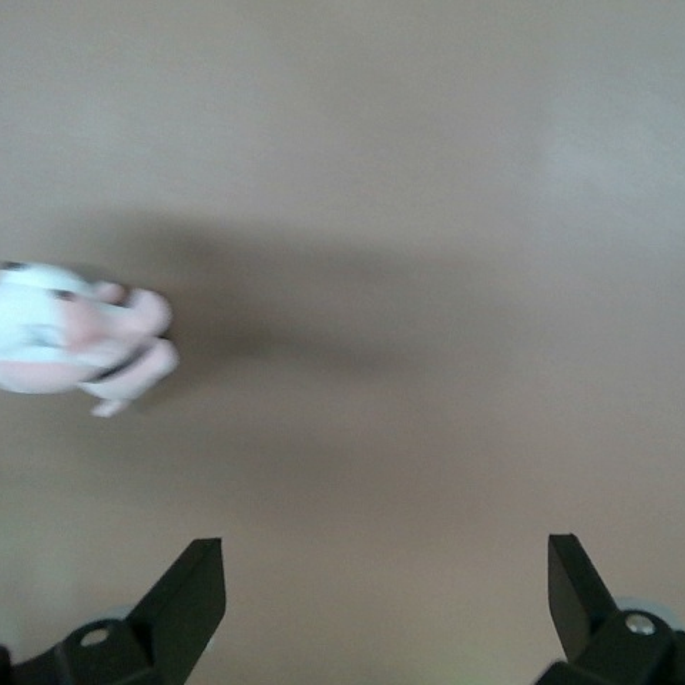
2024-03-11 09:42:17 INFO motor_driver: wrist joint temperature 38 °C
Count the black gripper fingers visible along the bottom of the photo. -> Two
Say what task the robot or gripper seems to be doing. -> Possibly approaching a soft toy to grasp
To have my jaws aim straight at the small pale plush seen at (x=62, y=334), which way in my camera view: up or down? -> Up
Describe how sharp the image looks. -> The image is soft and grainy, with the object at the left looking blurred.
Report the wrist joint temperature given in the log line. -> 38 °C
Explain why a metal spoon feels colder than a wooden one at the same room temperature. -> Metal conducts heat away from your hand faster than wood does.
